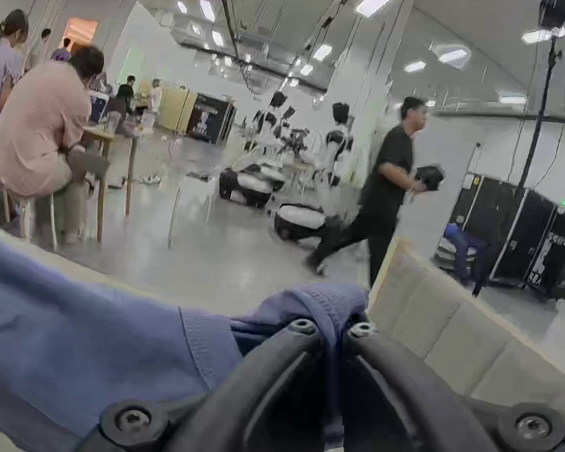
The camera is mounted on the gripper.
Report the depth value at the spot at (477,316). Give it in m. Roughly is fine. I'd estimate 0.50 metres.
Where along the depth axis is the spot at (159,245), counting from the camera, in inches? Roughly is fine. Approximately 83 inches.
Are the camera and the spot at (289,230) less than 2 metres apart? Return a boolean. False
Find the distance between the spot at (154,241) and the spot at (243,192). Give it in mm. Looks like 1592 millimetres.
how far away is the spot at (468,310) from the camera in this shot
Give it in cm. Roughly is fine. 53 centimetres, roughly.
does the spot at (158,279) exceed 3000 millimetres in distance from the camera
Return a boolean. False
